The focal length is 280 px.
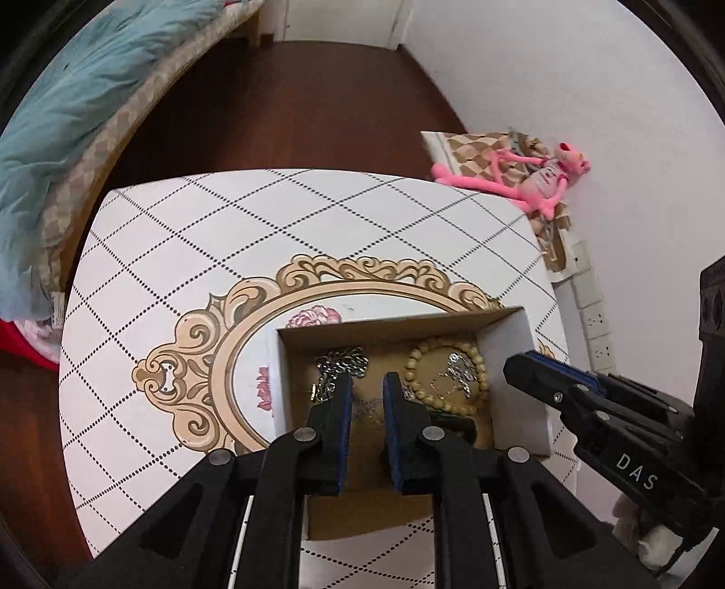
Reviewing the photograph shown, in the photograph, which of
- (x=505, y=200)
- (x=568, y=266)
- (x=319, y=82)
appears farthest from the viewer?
(x=319, y=82)

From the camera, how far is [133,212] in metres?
0.211

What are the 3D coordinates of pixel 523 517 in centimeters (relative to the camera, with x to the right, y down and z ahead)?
(3.8, 5.0, 4.4)

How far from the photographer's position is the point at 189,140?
0.772m

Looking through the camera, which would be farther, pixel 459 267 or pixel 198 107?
pixel 198 107

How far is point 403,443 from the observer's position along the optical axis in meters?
0.080

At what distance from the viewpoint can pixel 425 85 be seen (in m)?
1.237

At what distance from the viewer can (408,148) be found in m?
0.977

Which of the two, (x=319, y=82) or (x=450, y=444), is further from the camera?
(x=319, y=82)

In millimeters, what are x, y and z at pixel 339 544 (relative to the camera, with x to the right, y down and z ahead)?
(-20, 189, 161)

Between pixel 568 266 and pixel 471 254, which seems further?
pixel 568 266

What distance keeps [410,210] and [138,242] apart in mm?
286

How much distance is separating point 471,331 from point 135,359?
295 mm

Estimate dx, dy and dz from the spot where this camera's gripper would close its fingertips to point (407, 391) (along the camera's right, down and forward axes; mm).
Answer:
(34, 32, 82)

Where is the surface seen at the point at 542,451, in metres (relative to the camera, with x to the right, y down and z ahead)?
(0.133, 0.107, 0.155)

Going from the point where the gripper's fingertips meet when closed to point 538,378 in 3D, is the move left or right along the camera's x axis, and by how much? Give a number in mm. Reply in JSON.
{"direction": "right", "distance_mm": 90}

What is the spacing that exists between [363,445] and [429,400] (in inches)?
2.47

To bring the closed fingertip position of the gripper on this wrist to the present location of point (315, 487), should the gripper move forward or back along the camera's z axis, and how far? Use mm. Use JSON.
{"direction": "back", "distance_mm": 64}

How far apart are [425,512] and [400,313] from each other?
15.9 cm

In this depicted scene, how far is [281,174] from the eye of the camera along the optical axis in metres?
0.260

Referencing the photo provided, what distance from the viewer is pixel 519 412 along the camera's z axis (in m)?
0.186

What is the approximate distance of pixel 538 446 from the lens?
160 mm

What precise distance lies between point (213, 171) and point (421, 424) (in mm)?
979

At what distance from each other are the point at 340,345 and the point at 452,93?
145.4 centimetres

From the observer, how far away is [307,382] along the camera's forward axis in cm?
19.9

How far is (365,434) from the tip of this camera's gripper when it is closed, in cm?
9.1

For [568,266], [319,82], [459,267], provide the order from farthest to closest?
[319,82]
[568,266]
[459,267]
